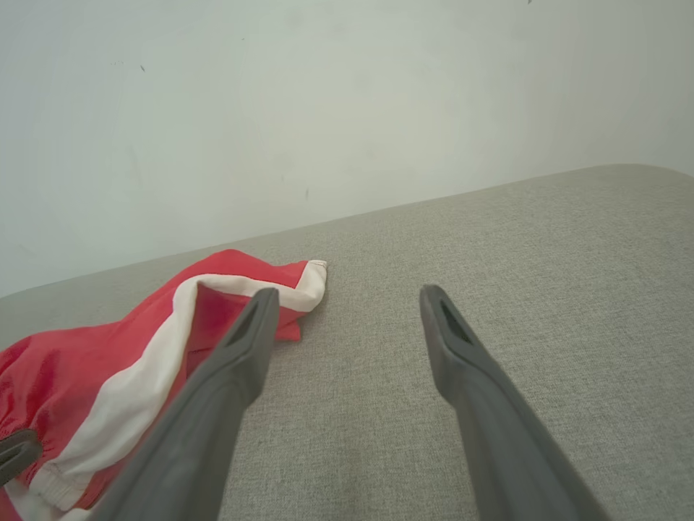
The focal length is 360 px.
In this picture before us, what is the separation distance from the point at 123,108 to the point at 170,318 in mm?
545

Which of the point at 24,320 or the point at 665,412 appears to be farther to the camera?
the point at 24,320

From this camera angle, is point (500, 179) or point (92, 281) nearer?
point (92, 281)

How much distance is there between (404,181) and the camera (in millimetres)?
614

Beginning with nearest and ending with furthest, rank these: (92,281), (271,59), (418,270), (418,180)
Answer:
(418,270) → (92,281) → (271,59) → (418,180)

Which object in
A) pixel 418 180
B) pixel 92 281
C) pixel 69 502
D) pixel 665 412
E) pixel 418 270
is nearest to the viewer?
pixel 665 412

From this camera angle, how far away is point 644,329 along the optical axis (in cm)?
19.3

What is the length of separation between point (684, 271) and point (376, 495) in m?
0.253

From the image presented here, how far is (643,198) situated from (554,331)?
22.7cm

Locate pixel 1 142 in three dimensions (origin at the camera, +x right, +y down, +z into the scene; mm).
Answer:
(-603, -205, 628)

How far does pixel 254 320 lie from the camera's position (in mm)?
94

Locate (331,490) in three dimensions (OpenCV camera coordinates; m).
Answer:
(-0.007, 0.114, 0.164)

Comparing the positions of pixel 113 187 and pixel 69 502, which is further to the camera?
pixel 113 187

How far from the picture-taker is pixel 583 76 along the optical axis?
20.63 inches

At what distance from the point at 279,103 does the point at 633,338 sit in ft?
1.815

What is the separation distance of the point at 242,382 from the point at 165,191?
657mm

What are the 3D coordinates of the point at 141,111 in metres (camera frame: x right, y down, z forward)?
(-0.330, -0.240, 0.593)

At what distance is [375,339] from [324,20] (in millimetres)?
489

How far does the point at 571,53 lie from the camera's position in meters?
0.513

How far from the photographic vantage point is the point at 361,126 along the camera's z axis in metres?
0.581

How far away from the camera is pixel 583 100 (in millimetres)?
538

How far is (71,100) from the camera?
59.2 cm

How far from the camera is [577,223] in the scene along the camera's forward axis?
311 millimetres
